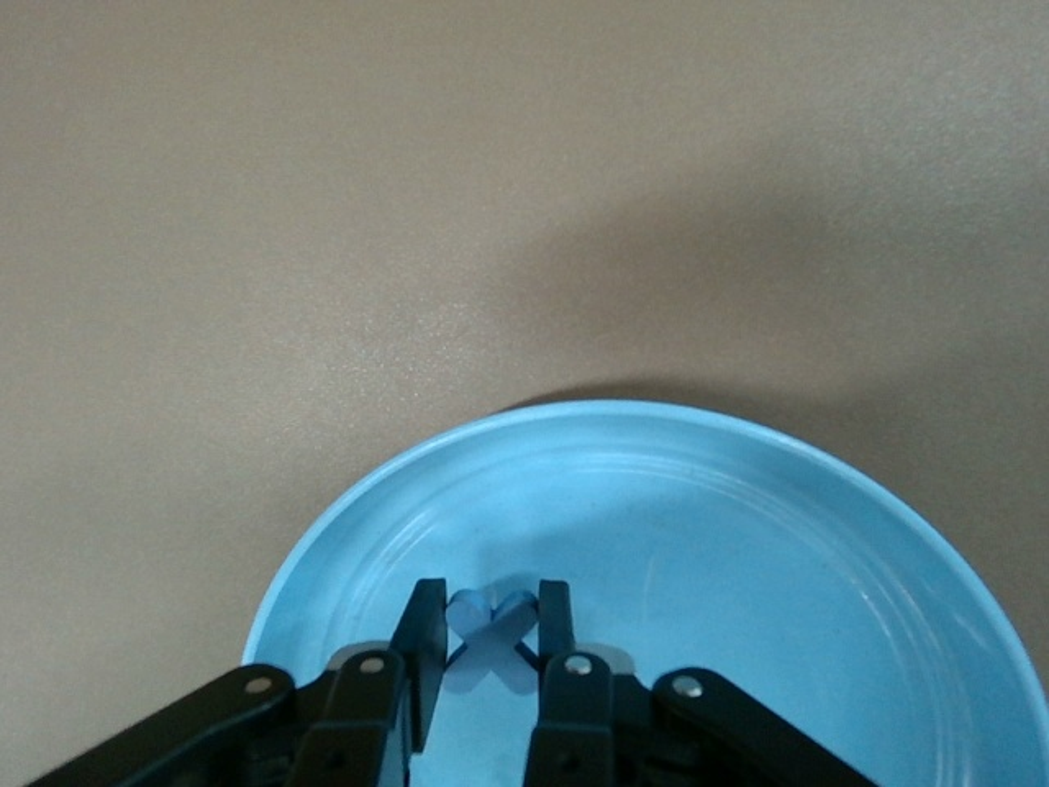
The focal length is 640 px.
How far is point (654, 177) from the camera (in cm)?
16.0
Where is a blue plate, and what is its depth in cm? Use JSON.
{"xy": [718, 545], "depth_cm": 16.5}
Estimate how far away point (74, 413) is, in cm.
19.4
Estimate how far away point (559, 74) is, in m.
0.160
